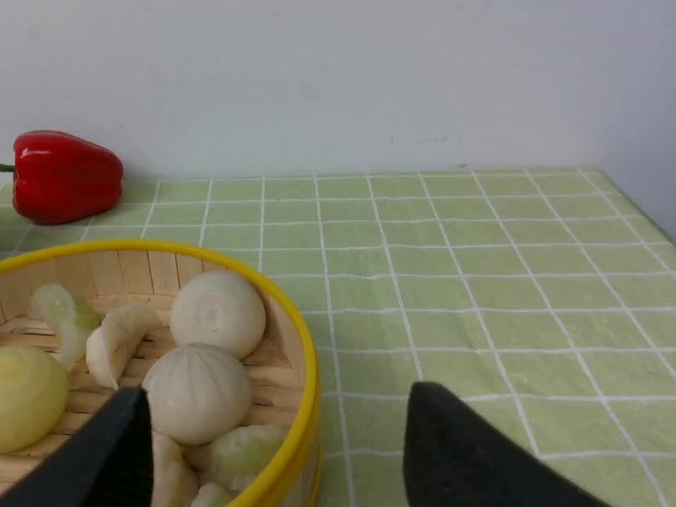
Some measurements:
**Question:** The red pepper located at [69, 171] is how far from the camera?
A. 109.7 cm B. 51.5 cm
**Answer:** B. 51.5 cm

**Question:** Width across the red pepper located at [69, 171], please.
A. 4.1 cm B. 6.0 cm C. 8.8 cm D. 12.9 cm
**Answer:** C. 8.8 cm

